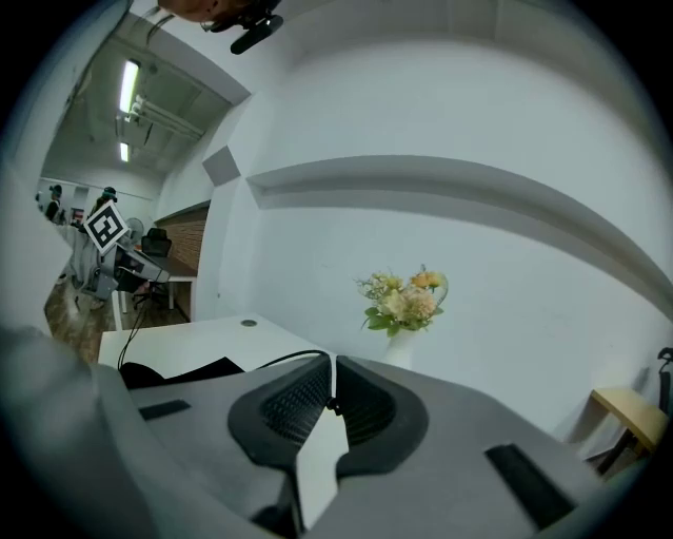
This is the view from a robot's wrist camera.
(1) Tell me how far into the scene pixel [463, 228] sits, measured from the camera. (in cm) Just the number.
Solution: 50.3
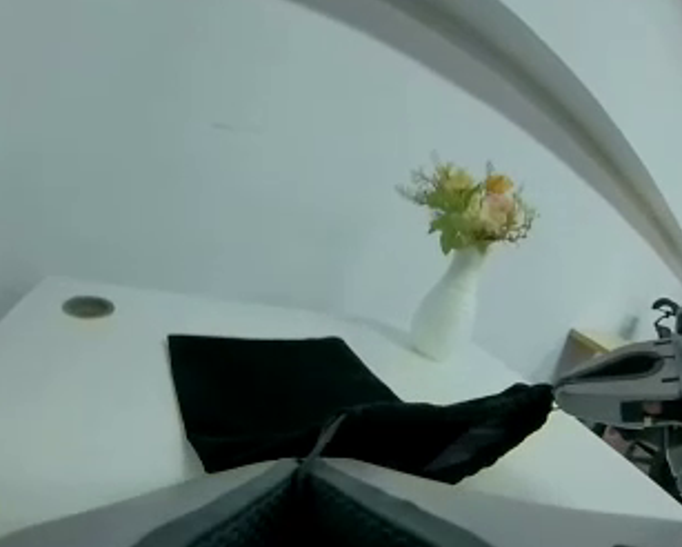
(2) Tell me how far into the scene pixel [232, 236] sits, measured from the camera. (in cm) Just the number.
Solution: 66.9
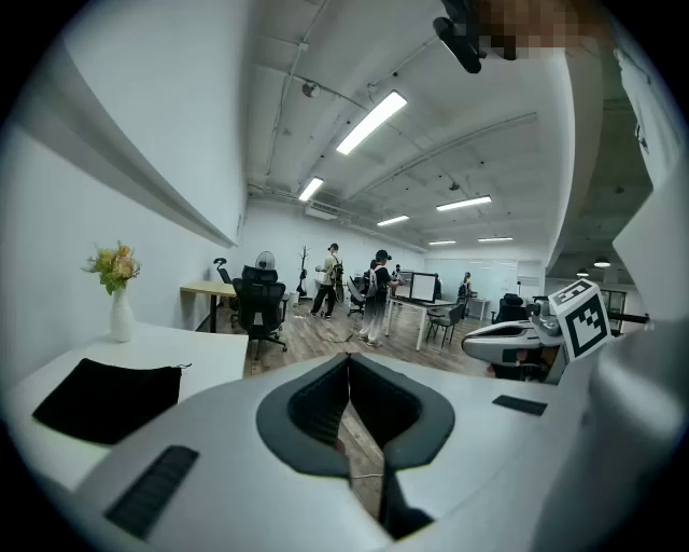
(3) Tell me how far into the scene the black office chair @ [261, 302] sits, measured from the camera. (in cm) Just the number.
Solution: 148.7
